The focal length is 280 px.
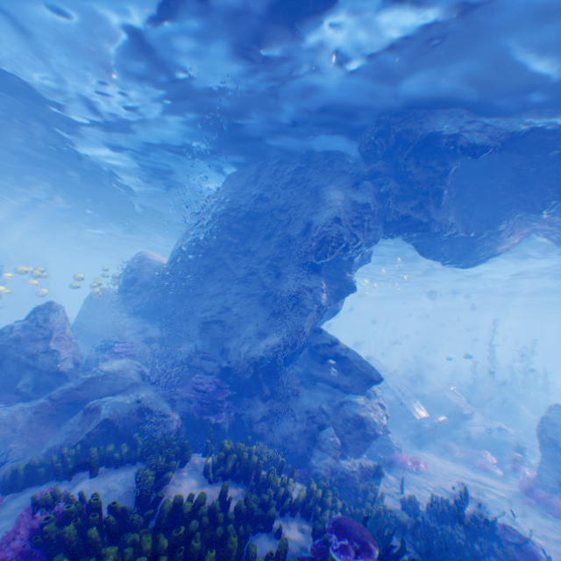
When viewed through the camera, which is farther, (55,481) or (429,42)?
(429,42)

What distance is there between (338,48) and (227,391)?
1101cm

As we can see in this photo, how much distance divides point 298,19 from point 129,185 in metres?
14.4

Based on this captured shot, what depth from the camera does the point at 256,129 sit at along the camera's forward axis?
10852mm

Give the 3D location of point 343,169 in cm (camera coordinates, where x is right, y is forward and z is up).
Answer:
(256, 1148, 454)

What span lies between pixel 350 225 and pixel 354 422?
24.0 ft

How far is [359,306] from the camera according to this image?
70938 millimetres

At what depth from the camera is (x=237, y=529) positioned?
16.0 feet

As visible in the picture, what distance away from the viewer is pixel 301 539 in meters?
5.80

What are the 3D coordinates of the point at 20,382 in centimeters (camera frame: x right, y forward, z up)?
(-882, 952, -346)

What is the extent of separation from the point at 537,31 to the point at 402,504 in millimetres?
13426

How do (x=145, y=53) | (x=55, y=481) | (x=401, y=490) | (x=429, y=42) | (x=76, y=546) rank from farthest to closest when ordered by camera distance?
(x=401, y=490) → (x=145, y=53) → (x=429, y=42) → (x=55, y=481) → (x=76, y=546)

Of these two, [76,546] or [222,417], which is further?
[222,417]

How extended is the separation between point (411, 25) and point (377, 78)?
149cm

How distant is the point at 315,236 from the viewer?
10680 millimetres

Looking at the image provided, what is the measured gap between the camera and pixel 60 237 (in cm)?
3506

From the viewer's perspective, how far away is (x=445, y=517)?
29.1ft

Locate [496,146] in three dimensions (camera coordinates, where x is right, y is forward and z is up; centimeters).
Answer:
(634, 823, 392)

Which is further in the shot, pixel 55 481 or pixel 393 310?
pixel 393 310

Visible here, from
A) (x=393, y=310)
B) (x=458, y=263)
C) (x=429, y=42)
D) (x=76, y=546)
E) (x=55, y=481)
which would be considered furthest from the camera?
(x=393, y=310)

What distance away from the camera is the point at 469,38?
6.71m

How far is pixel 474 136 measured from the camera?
8250 millimetres

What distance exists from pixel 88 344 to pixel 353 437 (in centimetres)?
1655
